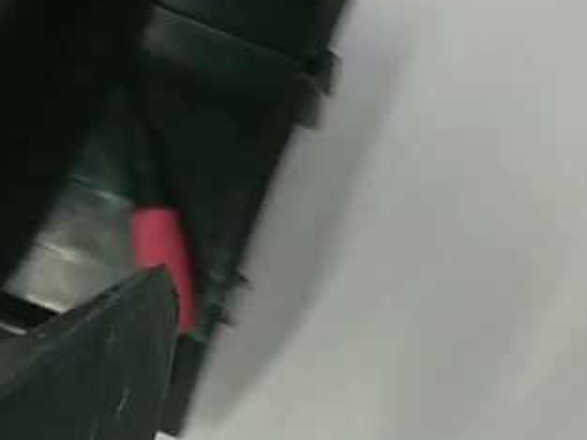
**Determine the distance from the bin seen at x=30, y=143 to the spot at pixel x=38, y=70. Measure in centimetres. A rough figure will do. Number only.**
4

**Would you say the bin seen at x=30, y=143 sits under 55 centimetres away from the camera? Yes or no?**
Yes.

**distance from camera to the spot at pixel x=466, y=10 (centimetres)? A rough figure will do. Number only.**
39

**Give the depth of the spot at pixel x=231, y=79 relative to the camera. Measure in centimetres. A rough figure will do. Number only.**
38

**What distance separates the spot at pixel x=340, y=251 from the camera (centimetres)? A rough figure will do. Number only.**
37

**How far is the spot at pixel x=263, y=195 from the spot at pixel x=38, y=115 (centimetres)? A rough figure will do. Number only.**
12

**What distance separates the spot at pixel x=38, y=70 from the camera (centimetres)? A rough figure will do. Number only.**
34

